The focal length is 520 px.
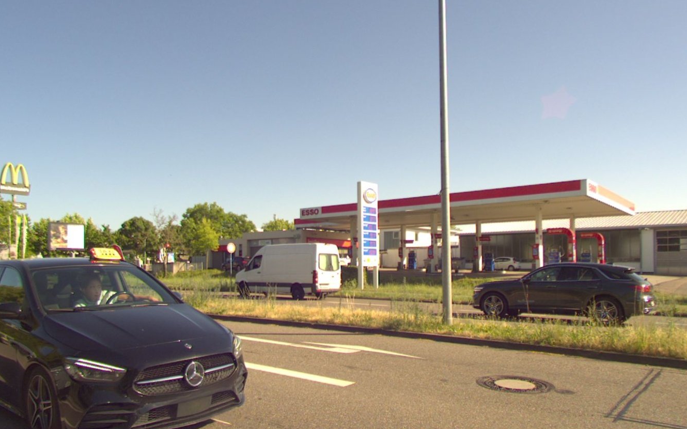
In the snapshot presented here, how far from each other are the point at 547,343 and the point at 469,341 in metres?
1.23

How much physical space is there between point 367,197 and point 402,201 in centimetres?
845

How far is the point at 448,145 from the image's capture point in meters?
10.2

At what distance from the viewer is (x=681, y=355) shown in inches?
287

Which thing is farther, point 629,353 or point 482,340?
point 482,340

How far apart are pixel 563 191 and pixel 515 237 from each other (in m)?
25.8

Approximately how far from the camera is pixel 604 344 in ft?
25.8

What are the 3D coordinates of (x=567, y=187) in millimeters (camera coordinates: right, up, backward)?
(13605, 1527, -32695)

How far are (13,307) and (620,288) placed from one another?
534 inches

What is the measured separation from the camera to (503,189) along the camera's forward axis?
35054 millimetres

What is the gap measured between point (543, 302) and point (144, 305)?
40.1 ft

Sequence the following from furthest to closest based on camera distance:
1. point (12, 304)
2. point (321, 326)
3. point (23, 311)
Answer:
point (321, 326) > point (12, 304) > point (23, 311)

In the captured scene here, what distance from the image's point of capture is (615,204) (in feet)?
125

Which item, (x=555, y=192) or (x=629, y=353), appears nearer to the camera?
(x=629, y=353)

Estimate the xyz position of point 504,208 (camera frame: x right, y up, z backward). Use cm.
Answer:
(1155, 35, -3831)

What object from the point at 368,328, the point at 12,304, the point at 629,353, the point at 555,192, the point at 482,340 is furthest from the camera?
the point at 555,192

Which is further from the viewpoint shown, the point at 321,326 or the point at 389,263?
the point at 389,263

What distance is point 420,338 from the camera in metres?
9.26

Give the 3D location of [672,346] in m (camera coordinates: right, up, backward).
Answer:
(4.58, -1.81, -7.45)

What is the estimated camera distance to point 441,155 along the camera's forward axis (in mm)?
10117

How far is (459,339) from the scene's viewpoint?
898 cm

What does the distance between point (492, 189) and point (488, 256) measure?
1388cm

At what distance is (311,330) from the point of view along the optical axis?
34.8 feet
